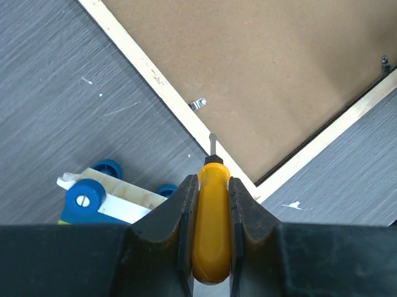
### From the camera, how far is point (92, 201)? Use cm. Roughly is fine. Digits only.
21

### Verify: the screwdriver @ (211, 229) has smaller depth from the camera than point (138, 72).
Yes

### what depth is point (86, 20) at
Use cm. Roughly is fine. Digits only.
25

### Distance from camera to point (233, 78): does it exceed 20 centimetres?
Yes

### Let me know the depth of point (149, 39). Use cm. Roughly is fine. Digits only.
25

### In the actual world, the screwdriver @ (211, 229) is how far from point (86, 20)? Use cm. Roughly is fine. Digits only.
24

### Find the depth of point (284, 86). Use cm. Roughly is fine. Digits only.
26

